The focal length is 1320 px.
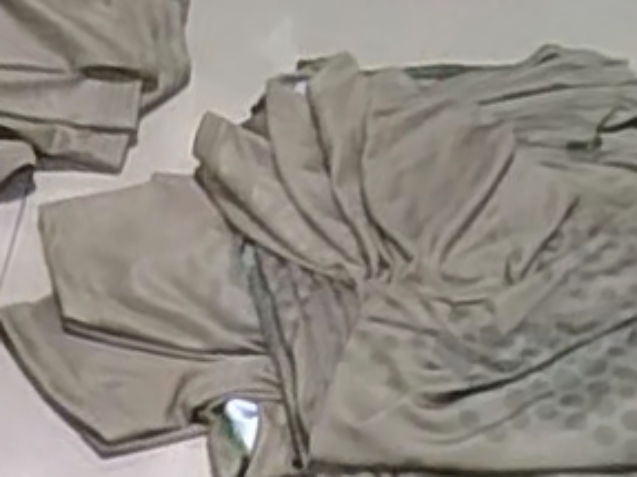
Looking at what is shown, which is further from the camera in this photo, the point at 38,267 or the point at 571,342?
the point at 38,267

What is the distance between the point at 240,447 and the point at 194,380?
0.216 feet

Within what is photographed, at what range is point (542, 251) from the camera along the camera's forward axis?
0.82 meters

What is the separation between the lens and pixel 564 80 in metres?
0.94

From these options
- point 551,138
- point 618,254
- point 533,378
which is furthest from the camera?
point 551,138

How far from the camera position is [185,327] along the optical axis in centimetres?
79.8

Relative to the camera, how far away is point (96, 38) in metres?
0.96

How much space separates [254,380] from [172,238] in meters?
0.14

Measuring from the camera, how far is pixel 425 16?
47.27 inches

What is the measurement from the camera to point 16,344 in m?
0.79

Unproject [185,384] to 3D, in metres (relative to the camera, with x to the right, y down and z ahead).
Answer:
(-0.077, 0.084, 0.764)

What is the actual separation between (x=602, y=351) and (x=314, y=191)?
0.671 feet

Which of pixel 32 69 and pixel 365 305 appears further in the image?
pixel 32 69

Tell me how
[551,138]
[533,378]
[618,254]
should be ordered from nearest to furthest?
[533,378] → [618,254] → [551,138]

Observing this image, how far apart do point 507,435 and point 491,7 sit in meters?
0.56

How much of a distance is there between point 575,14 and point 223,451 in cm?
60.9

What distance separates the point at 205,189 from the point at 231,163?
0.087ft

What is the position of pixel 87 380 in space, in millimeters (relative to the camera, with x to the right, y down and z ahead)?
(-133, 82, 769)

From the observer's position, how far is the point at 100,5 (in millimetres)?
989

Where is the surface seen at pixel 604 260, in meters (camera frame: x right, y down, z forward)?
(0.174, 0.014, 0.802)

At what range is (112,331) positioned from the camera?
80.0 centimetres

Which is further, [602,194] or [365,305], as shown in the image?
[602,194]

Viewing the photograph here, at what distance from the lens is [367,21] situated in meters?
1.24
